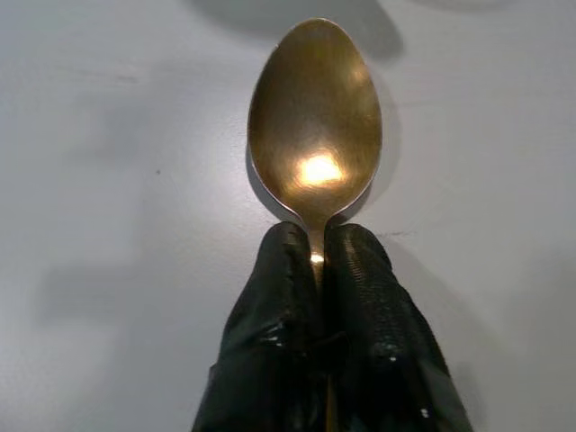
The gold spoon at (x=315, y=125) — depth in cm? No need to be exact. 11cm
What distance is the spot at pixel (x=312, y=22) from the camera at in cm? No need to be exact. 11cm
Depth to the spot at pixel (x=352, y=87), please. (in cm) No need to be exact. 11cm
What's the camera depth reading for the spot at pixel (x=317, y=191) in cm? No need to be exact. 11cm
